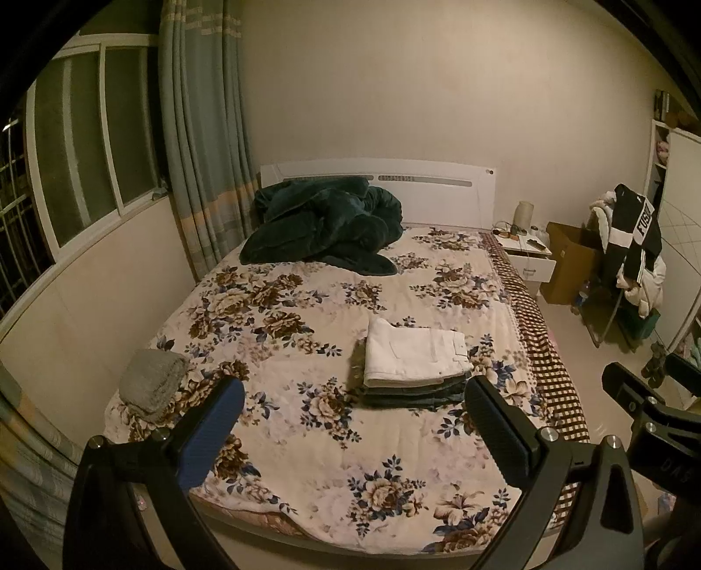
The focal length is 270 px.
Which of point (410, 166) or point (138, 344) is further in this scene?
point (410, 166)

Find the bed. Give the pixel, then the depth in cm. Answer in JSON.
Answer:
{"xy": [307, 474], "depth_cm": 63.7}

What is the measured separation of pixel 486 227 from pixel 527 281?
567mm

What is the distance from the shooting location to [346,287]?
1331 mm

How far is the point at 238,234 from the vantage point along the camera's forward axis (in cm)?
196.1

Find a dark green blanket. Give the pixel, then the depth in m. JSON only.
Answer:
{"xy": [324, 226], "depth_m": 1.430}

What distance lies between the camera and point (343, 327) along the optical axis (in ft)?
3.648

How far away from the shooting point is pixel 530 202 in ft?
6.188

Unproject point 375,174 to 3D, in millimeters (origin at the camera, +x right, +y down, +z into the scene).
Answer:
(152, -974, 1945)

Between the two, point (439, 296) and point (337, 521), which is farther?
point (439, 296)

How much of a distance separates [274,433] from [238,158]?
76.69 inches

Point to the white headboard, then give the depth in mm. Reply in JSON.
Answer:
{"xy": [438, 193], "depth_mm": 1945}

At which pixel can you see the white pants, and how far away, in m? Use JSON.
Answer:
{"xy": [414, 358], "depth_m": 0.795}

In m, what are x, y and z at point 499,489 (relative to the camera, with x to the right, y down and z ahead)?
(0.421, 0.557, 0.557)

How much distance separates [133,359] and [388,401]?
3.423ft

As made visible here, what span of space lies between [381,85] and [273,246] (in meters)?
1.451

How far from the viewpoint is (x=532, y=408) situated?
72.8 centimetres

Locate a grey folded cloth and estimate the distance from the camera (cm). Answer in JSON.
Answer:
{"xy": [151, 386], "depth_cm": 74.0}

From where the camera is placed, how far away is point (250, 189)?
200.1 cm

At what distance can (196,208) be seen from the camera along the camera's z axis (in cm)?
141.0

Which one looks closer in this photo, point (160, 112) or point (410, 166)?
point (160, 112)

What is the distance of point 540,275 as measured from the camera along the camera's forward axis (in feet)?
5.848
